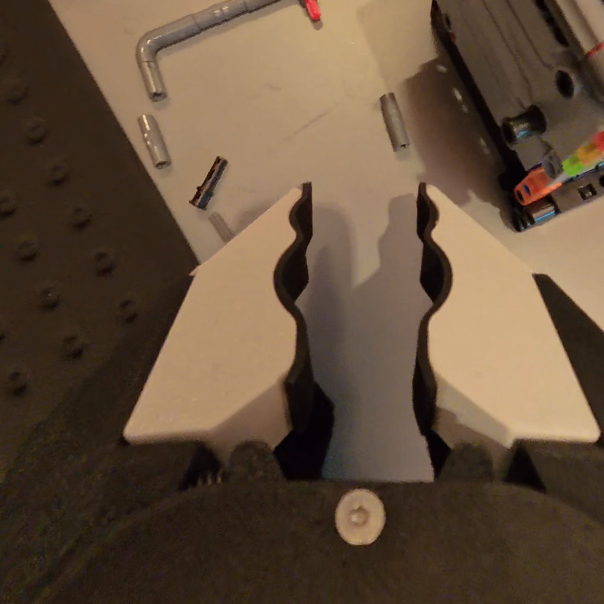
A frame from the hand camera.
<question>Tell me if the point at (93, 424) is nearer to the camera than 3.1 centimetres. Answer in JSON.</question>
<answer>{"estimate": false}</answer>
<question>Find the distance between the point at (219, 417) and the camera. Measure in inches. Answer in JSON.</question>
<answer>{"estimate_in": 2.8}</answer>
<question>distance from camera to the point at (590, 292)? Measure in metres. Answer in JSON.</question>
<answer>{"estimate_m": 0.149}</answer>
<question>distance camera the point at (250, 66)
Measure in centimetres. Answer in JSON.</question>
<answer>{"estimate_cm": 18.1}</answer>
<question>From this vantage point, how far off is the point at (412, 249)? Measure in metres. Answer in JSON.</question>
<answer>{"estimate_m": 0.165}</answer>
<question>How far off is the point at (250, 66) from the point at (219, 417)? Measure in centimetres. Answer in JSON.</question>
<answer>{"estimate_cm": 16.8}</answer>
